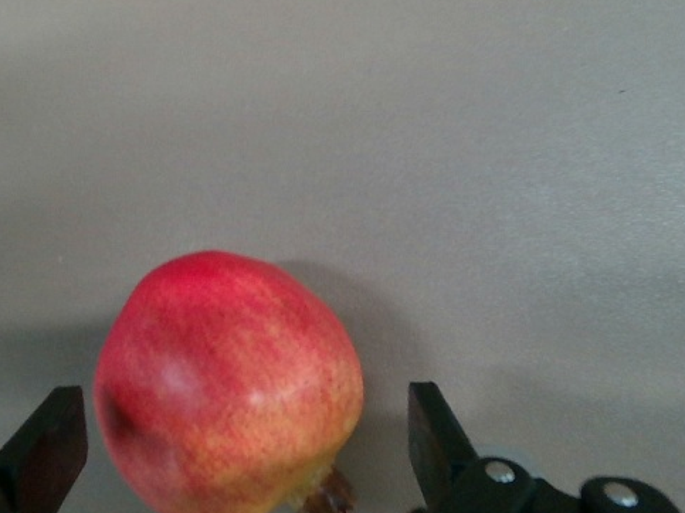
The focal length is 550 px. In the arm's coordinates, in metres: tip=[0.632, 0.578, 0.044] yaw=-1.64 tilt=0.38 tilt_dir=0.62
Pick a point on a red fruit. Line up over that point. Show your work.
Red fruit: pixel (230, 390)
Spot straight below the gripper: (248, 396)
Gap right in the picture ≈ 0.006 m (measured in the arm's xy plane; from this camera angle, the point appears left of the landing spot)
Gap up in the picture ≈ 0.007 m
Picture right, in the arm's axes = (cos(yaw), sin(yaw)) = (cos(-1.64), sin(-1.64)) = (-0.069, -0.998)
Picture up, in the arm's axes = (-sin(yaw), cos(yaw)) = (0.998, -0.069)
Move = gap right × picture right + gap up × picture up = 0.006 × (-0.069, -0.998) + 0.007 × (0.998, -0.069) = (0.007, -0.006) m
Goal = tip + move = (0.632, 0.578) + (0.007, -0.006) = (0.639, 0.572) m
Distance to move = √(0.007² + (-0.006)²) = 0.009 m
Lined up to begin with (within 0.02 m)? 0.009 < 0.02, so yes
